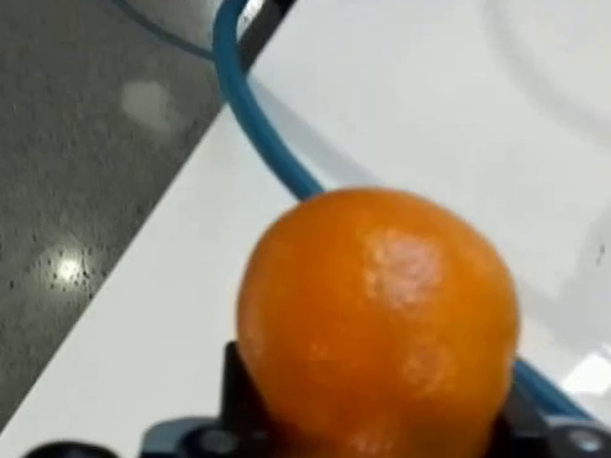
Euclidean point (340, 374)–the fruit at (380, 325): 1.0 centimeters
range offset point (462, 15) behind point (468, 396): 14.7 centimeters
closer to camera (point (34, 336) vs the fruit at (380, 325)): The fruit at (380, 325)
